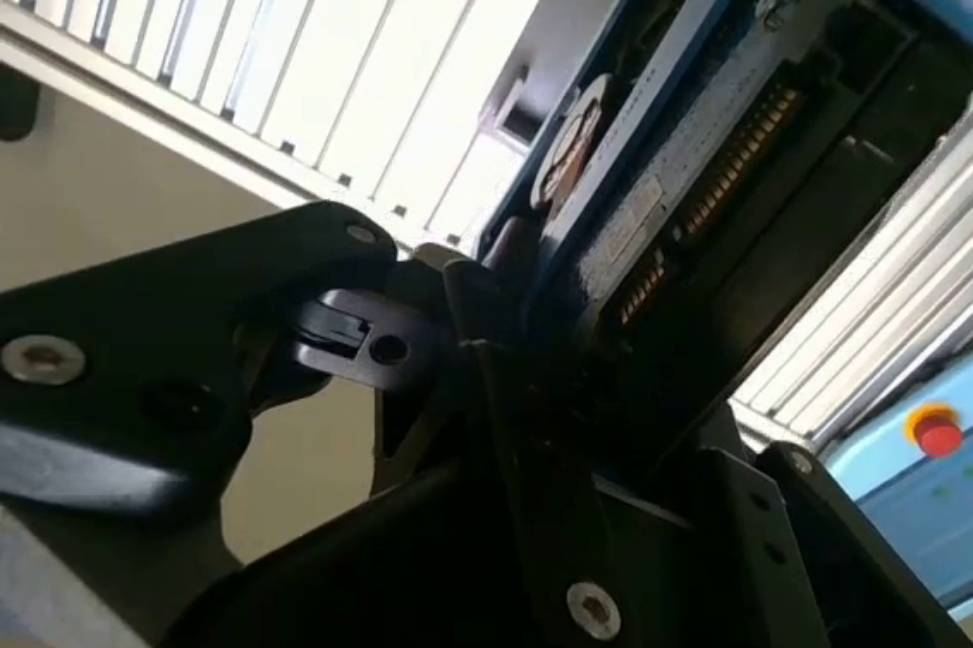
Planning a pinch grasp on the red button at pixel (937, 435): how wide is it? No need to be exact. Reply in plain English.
Somewhere near 3 cm.
